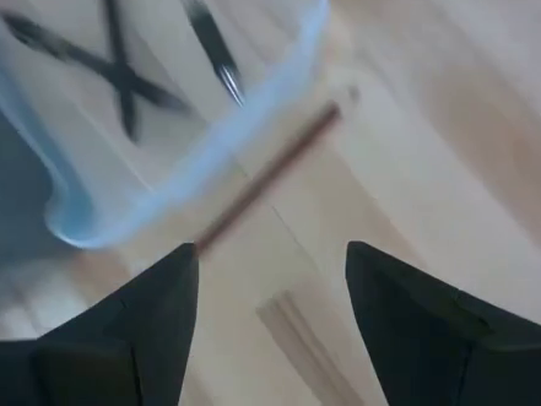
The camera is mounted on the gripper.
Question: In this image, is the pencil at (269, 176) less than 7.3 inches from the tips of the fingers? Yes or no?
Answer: yes

